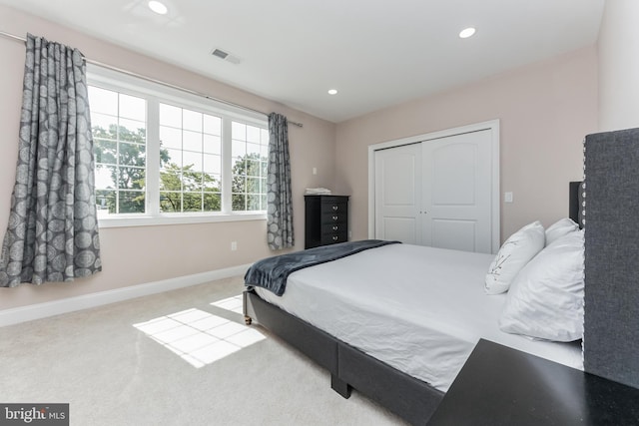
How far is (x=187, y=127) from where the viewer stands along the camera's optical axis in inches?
126

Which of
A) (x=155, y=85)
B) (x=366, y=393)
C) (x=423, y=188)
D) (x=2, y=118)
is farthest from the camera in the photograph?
(x=423, y=188)

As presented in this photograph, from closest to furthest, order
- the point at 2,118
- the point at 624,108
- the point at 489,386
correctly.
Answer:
the point at 489,386, the point at 624,108, the point at 2,118

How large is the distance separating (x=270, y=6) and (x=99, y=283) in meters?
2.93

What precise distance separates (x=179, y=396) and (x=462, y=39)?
11.4 feet

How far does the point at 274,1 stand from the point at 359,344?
2.44 meters

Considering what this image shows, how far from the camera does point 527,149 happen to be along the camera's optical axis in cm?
295

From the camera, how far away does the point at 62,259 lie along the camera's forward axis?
2.26m

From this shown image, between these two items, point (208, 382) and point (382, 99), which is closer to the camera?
point (208, 382)

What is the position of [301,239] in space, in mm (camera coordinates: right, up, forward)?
(-308, -450, 4383)

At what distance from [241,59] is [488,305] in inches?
121

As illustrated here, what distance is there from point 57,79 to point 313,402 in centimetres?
320

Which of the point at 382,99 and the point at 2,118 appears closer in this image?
the point at 2,118

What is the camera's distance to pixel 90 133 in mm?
2424

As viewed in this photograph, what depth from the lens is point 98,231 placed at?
2.50 metres

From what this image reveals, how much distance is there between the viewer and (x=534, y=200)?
2.91 meters

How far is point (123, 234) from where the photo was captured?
8.80ft

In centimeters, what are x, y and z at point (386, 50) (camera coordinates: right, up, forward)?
(68, 164, 265)

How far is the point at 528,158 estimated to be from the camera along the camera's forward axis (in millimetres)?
2943

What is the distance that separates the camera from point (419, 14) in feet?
7.04

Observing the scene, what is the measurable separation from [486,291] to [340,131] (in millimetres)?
4075

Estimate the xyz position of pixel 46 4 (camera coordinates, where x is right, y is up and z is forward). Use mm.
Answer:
(-2160, 1651, 2078)
